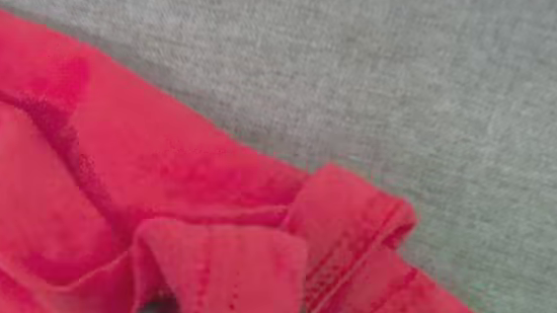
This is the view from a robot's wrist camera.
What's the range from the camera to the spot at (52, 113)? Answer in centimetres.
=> 12.4
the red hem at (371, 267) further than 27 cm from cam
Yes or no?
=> No
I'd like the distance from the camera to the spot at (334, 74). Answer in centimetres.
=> 12.5
